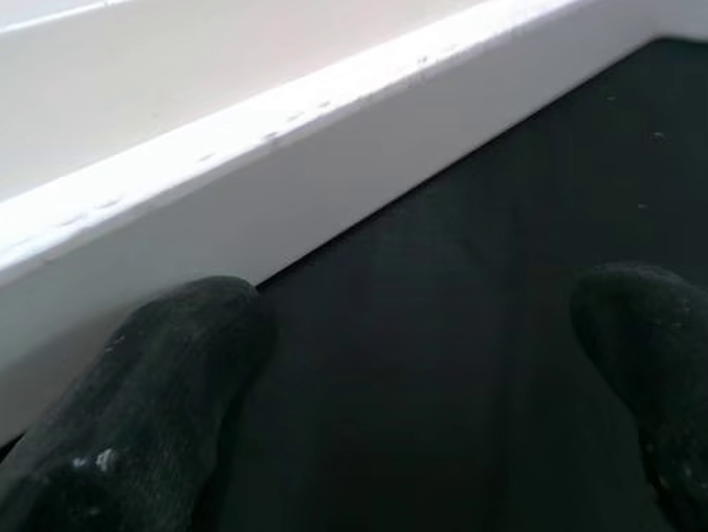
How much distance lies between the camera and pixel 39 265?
0.227ft

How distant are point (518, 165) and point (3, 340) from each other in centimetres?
14.8

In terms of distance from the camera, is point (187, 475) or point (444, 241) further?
point (444, 241)

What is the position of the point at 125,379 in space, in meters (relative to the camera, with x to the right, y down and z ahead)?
(-0.026, 0.013, 0.066)

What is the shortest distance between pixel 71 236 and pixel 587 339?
0.087 m

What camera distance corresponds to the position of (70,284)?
7.4 cm

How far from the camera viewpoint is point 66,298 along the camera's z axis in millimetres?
74

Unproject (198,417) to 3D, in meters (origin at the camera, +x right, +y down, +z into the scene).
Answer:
(-0.020, 0.019, 0.073)

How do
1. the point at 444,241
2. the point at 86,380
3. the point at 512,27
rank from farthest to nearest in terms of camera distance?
the point at 444,241 > the point at 512,27 > the point at 86,380

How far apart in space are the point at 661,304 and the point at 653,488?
0.108 feet

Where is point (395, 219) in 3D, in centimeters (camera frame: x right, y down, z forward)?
(1.1, -1.2, 14.8)

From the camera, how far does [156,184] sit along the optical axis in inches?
2.89

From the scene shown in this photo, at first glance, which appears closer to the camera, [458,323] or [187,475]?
[187,475]

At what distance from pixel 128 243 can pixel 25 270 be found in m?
0.014

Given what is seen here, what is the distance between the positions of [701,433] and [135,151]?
0.521 ft

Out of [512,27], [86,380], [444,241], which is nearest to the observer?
[86,380]

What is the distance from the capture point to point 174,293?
8.3 cm

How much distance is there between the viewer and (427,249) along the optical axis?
0.145 metres

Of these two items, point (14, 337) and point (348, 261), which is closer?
point (14, 337)

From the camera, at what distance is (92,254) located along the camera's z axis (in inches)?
2.93

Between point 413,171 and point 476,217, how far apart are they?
0.024m

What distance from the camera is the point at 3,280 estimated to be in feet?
0.218

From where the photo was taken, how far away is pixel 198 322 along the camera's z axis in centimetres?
7.7
